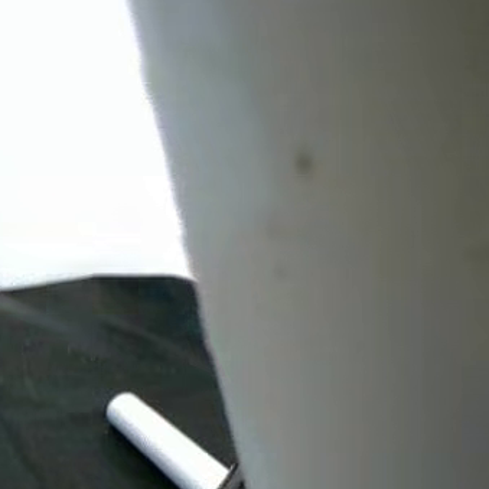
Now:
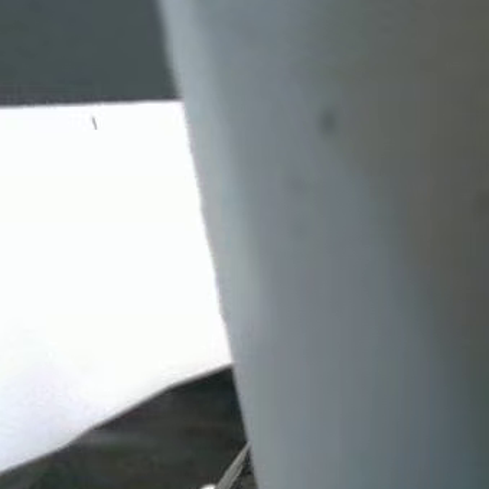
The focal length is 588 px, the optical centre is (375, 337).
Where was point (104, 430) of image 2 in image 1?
[11, 296]
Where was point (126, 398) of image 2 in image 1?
[43, 271]
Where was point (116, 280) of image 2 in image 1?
[79, 144]
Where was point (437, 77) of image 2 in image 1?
out of view
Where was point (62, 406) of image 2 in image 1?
out of view
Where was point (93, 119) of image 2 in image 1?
out of view
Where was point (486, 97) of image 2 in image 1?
out of view
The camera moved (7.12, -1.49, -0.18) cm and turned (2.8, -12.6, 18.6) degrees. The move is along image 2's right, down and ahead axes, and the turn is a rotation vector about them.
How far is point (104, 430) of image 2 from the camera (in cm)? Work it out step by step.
In image 1: (11, 296)
Lens distortion: small
With the camera's turn undone = (11, 296) rotated by (-2.8, 12.6, -18.6) degrees = (178, 414)
Parallax in x = 178 - 104 = 74 px
Pixels from centre = 178 - 375 = -197 px
Depth = (focal length × move right - pixels from centre × move ahead) / parallax = (588 × 7.12 - (-197) × (-0.18)) / 74 = (4186.56 - 35.46) / 74 = 4151.1 / 74 = 56.1 cm
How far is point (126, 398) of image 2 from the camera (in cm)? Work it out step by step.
In image 1: (43, 271)
Lens distortion: small
With the camera's turn undone = (43, 271) rotated by (-2.8, 12.6, -18.6) degrees = (196, 384)
Parallax in x = 196 - 126 = 70 px
Pixels from centre = 196 - 375 = -179 px
Depth = (focal length × move right - pixels from centre × move ahead) / parallax = (588 × 7.12 - (-179) × (-0.18)) / 70 = (4186.56 - 32.22) / 70 = 4154.34 / 70 = 59.3 cm
